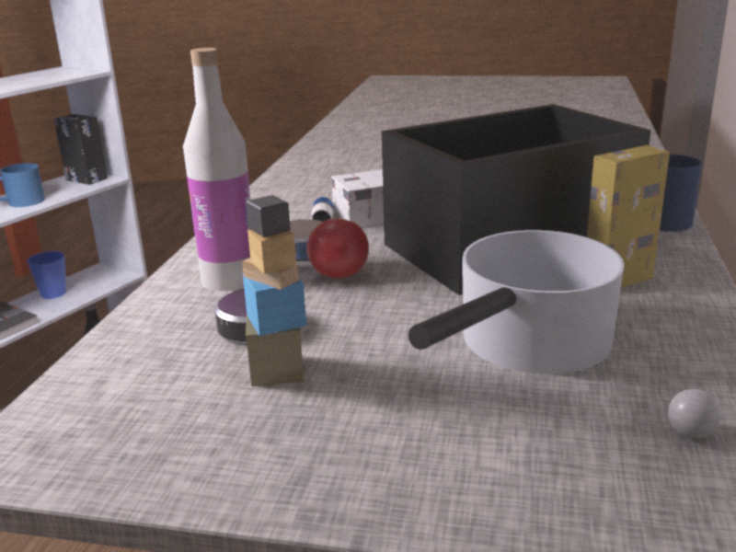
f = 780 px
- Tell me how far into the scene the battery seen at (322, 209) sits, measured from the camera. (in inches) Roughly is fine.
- Approximately 47 inches
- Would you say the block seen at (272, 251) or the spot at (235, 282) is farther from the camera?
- The spot at (235, 282)
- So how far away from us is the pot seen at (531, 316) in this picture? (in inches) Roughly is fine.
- Approximately 31 inches
